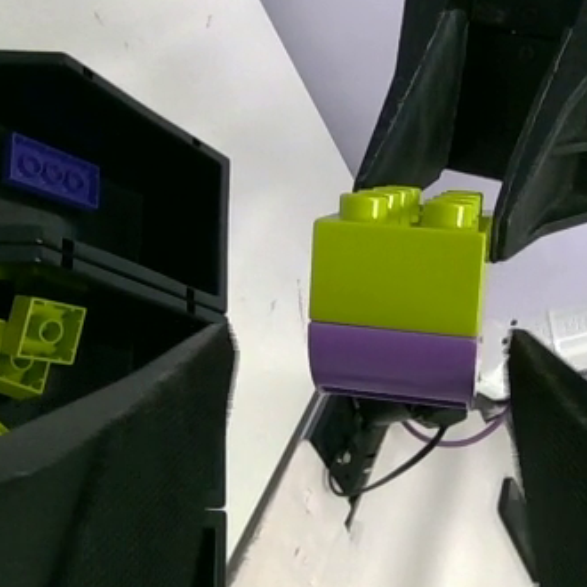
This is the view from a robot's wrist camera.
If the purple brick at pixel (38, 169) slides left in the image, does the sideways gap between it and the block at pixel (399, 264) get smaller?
No.
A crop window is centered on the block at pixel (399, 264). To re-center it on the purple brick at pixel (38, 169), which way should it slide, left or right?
Left.
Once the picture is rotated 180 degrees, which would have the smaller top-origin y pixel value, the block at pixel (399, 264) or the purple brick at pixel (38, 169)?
The block.
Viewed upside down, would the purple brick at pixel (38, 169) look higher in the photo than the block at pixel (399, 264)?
No.
